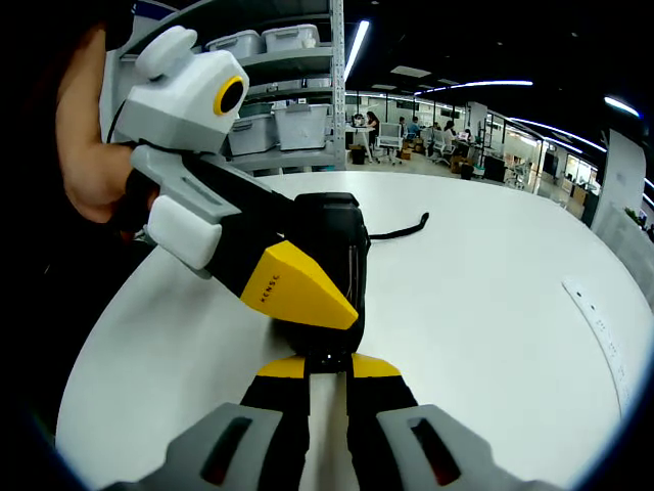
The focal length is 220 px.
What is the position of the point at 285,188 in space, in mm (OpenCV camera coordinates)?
(-90, -127, 411)

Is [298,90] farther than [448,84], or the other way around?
[448,84]

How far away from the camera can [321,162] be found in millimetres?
942

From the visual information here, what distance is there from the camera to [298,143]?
1083mm

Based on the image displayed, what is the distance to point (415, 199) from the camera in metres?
0.349

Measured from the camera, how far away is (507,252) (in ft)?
0.702

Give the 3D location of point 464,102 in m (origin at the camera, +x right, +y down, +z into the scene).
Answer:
(3.747, -4.189, 4.091)

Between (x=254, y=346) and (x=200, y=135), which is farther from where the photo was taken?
(x=254, y=346)

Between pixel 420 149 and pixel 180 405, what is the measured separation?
596.2 cm

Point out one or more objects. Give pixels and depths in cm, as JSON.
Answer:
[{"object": "case", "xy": [328, 255], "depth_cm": 9.8}]

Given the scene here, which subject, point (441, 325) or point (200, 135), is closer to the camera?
point (200, 135)

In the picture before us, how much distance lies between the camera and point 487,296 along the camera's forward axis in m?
0.158

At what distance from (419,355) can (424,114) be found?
6.577m

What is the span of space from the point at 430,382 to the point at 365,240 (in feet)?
0.314

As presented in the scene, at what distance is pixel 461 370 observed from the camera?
4.19 inches

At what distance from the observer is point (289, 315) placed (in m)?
0.081

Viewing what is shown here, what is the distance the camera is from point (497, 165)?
3307 millimetres

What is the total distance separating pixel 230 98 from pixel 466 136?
5.473 meters
